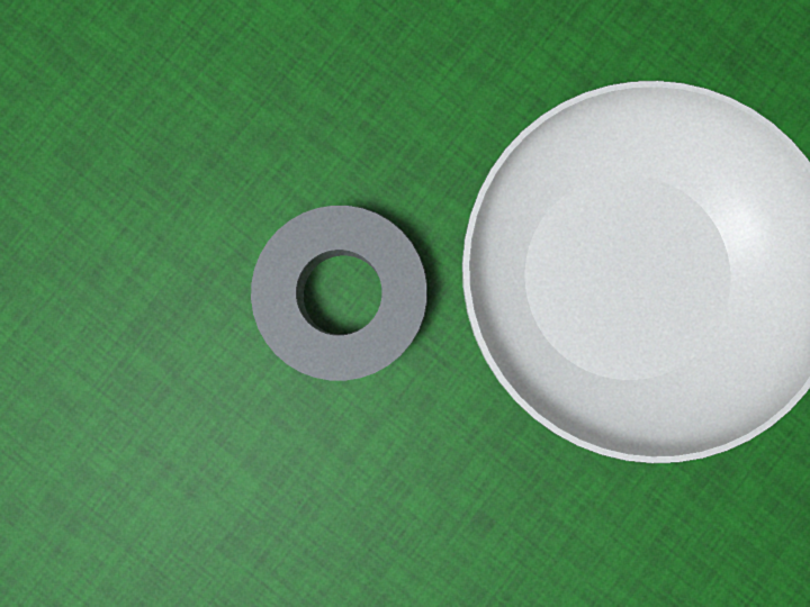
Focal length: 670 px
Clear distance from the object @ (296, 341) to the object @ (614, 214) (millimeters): 15
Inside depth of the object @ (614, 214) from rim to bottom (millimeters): 28
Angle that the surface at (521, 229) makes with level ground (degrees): 24
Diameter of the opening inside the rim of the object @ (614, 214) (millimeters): 129
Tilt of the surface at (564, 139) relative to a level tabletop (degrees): 43
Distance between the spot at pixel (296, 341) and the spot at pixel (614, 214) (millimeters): 133
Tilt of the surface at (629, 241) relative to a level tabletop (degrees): 0
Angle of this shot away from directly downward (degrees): 3
